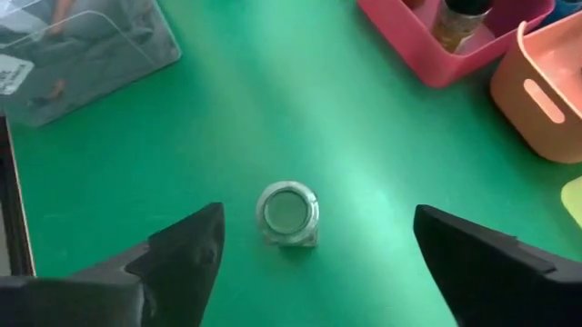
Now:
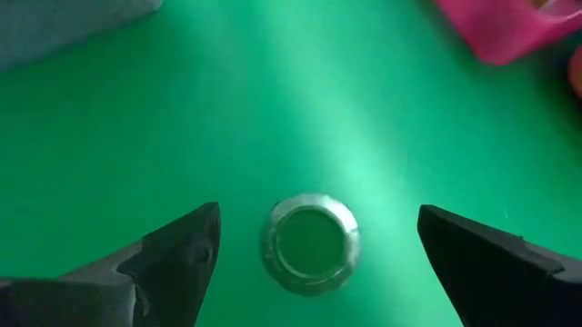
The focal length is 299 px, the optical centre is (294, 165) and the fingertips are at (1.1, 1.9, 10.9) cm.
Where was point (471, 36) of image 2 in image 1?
[415, 68]
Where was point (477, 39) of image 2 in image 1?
[420, 70]
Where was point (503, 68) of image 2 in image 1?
[442, 90]
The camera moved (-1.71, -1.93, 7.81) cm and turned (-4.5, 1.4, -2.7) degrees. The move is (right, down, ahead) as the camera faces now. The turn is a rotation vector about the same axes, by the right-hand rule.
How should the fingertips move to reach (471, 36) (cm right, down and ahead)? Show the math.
Match in image 1: (415, 68)
Lens distortion: small
With the camera's turn undone = (415, 68) rotated by (4.5, -1.4, 2.7) degrees = (415, 48)
Shift in x = 415 − 471 = -56 px
Pixels from centre = 415 − 294 = 121 px
Depth = (focal length × move right − pixels from centre × move ahead) ÷ shift = (299 × (-1.71) − 121 × 7.81) ÷ (-56) = (-511.29 − 945.01) ÷ (-56) = -1456.3 ÷ (-56) = 26.0 cm
Right of the camera ≈ 15.6 cm
Down from the camera ≈ -11.4 cm
From the fingertips = (right, down, depth) − fingertips = (15.6, -11.4, 26.0) − (1.1, 1.9, 10.9) = (14.5, -13.3, 15.1) cm
Between the fingers? no
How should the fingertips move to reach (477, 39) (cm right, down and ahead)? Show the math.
Match in image 1: (420, 70)
Lens distortion: small
With the camera's turn undone = (420, 70) rotated by (4.5, -1.4, 2.7) degrees = (420, 51)
Shift in x = 420 − 477 = -57 px
Pixels from centre = 420 − 294 = 126 px
Depth = (focal length × move right − pixels from centre × move ahead) ÷ shift = (299 × (-1.71) − 126 × 7.81) ÷ (-57) = (-511.29 − 984.06) ÷ (-57) = -1495.35 ÷ (-57) = 26.2 cm
Right of the camera ≈ 16.3 cm
Down from the camera ≈ -11.3 cm
From the fingertips = (right, down, depth) − fingertips = (16.3, -11.3, 26.2) − (1.1, 1.9, 10.9) = (15.2, -13.2, 15.3) cm
Between the fingers? no
